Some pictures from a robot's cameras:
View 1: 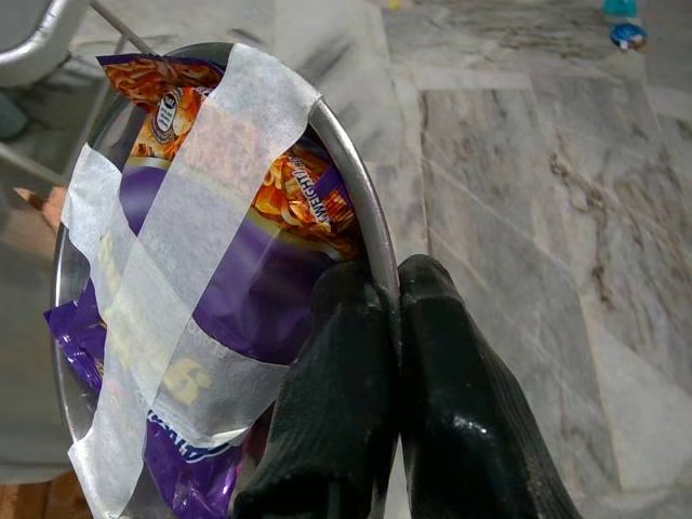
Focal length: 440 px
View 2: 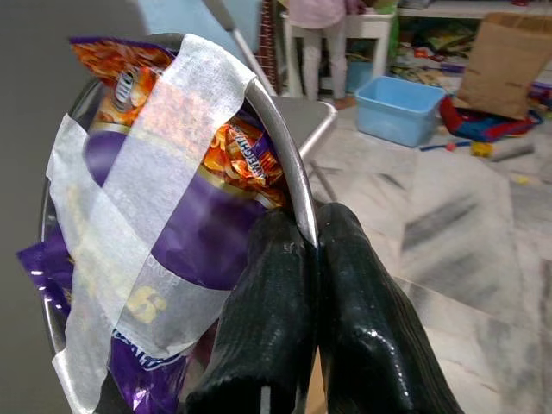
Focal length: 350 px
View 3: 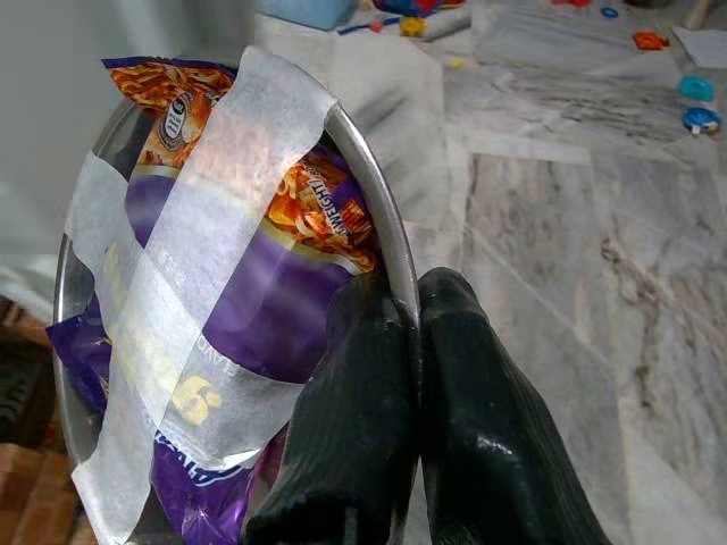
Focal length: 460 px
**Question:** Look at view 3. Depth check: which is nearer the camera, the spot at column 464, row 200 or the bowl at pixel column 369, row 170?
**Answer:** the bowl at pixel column 369, row 170

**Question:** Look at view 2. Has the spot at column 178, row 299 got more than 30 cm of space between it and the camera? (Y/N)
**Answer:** N

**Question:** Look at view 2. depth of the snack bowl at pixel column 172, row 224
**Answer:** around 11.0 cm

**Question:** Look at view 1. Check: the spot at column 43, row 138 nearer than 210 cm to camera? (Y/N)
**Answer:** Y

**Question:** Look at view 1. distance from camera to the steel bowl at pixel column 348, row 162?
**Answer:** around 8.7 cm

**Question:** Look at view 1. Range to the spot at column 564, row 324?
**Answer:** around 87.8 cm

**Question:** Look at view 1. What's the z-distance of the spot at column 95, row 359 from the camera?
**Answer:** around 16.7 cm

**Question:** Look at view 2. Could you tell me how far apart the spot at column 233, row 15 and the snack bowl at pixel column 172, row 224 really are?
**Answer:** around 101.5 cm

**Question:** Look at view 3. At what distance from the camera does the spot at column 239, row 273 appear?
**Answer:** around 11.1 cm

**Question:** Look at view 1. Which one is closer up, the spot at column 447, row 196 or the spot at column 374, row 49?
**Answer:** the spot at column 447, row 196

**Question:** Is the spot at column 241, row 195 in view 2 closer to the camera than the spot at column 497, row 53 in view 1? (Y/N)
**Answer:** Y

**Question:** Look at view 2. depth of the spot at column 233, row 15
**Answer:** around 97.1 cm

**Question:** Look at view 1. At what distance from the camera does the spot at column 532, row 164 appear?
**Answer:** around 104.8 cm

